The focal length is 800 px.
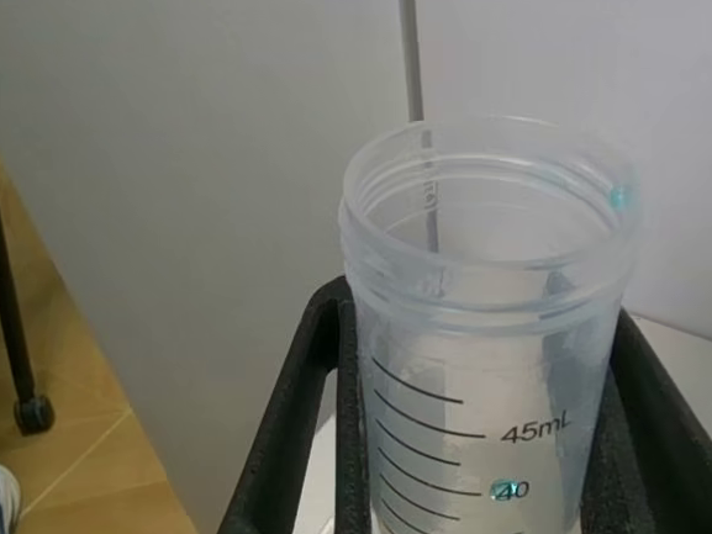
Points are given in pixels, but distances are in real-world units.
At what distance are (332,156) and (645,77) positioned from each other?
0.582 feet

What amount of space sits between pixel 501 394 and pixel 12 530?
4.128ft

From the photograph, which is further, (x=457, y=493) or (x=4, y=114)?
(x=4, y=114)

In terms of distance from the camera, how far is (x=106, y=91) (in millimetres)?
512

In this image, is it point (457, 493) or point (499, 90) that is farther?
point (499, 90)

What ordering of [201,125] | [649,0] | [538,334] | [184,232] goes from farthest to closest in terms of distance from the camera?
[184,232] > [201,125] > [649,0] > [538,334]

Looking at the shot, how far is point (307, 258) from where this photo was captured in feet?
1.593

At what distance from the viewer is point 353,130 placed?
388 mm

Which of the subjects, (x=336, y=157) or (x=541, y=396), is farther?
(x=336, y=157)

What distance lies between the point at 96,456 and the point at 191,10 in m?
1.040

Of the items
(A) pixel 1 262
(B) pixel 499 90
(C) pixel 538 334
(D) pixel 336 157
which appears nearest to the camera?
(C) pixel 538 334

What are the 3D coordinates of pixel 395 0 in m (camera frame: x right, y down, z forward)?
(0.016, -0.104, 0.321)

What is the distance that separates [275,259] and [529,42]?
0.849 ft

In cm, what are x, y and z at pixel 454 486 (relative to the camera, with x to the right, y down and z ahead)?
(1.3, 2.9, 10.2)

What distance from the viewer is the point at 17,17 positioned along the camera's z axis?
1.706ft

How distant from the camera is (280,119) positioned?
1.371 ft

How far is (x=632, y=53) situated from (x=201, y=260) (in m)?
0.378

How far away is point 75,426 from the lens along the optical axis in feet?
4.418

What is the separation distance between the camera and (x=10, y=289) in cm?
137.6

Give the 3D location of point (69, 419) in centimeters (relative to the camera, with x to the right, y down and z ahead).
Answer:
(-48.3, 26.1, 135.8)

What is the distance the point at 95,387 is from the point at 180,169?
0.998 meters

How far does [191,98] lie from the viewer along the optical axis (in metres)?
0.458

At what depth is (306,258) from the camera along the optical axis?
19.12 inches
